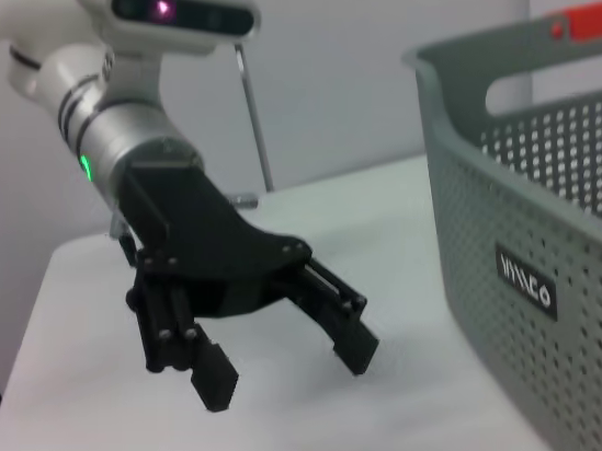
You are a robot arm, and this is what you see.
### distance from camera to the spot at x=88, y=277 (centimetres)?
About 66.0cm

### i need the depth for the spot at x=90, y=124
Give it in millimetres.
About 388mm

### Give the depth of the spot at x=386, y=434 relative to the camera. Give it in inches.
About 15.4in

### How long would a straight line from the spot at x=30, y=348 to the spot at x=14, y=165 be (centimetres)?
About 24.7cm

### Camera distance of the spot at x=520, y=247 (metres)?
About 0.319m

